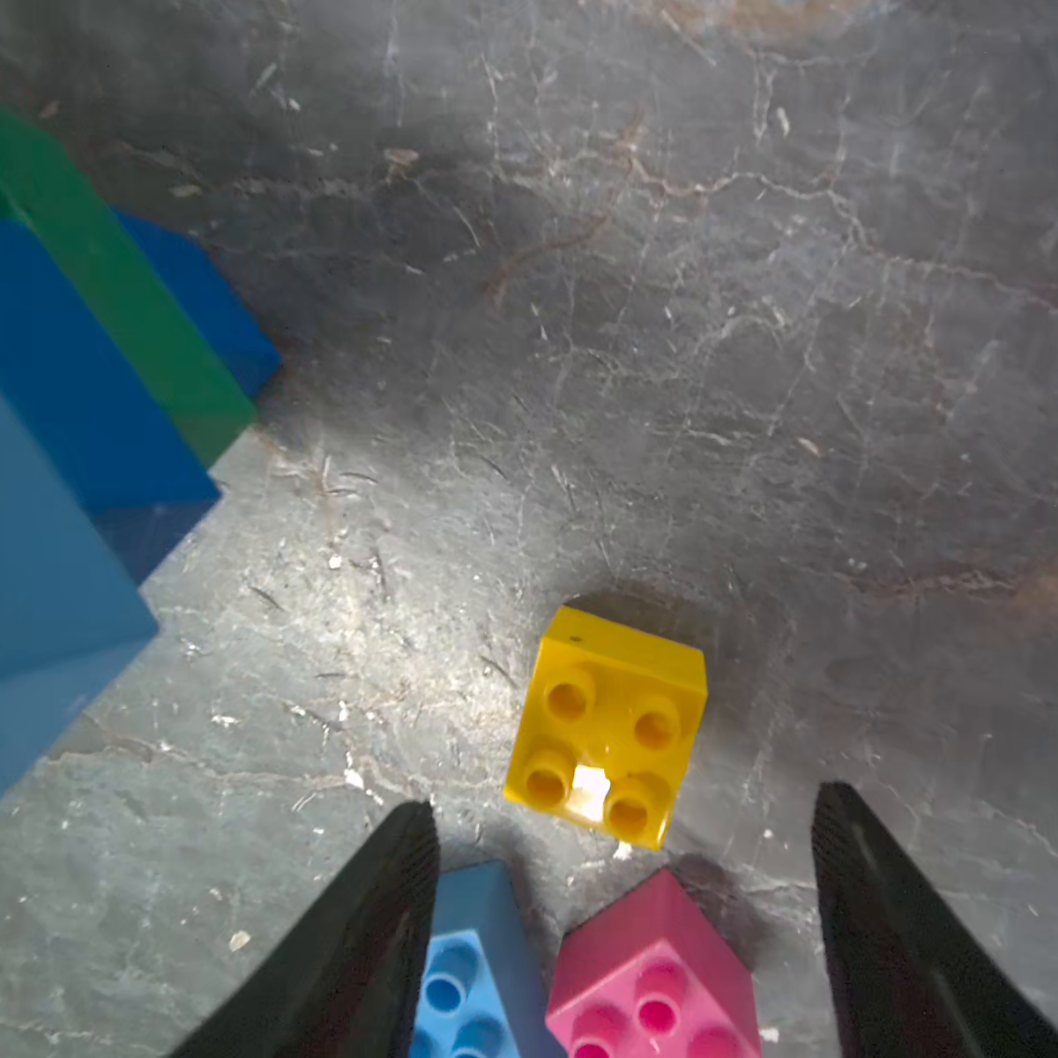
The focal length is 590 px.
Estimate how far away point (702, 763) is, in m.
0.129
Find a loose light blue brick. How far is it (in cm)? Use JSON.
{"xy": [476, 962], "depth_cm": 12.1}
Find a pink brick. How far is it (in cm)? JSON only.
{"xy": [650, 971], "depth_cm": 11.6}
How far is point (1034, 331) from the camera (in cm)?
11.0
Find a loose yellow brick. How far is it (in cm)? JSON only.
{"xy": [608, 724], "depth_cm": 10.9}
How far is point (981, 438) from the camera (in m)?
0.113
